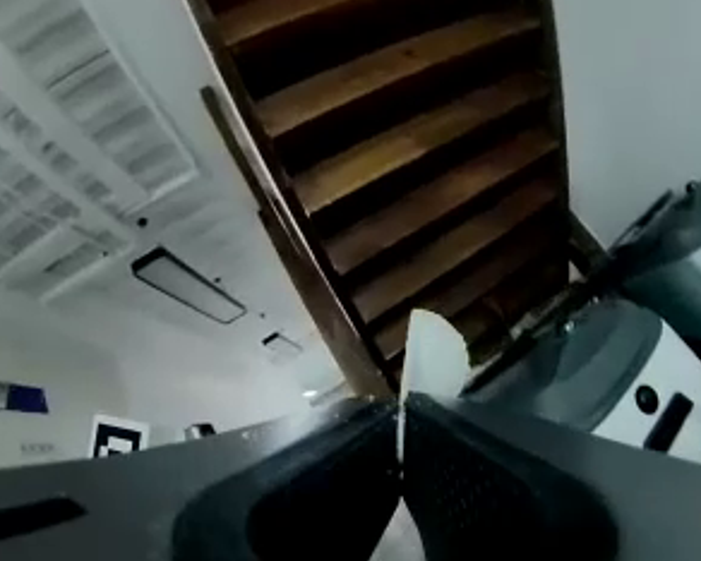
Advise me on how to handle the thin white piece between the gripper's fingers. Grip it gently to avoid bending it.
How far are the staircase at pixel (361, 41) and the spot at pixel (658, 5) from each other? 101.2 cm
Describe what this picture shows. A tilted view past dark gripper fingers holding a thin white piece shows brown wooden steps, white walls and a ceiling with rectangular light fixtures.
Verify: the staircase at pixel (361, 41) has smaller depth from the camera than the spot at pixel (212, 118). yes
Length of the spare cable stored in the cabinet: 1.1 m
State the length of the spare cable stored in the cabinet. 1.1 m
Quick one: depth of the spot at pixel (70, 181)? 120.5 cm
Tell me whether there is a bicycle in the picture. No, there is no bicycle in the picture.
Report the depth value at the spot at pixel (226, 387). 351.8 cm
